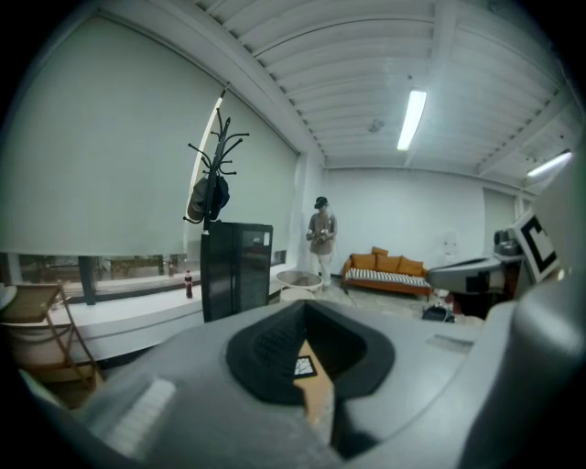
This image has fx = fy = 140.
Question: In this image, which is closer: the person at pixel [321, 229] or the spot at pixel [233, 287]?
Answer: spot at pixel [233, 287]

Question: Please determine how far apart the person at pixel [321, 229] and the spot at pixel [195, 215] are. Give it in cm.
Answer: 172

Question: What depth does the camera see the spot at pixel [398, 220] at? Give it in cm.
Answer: 241

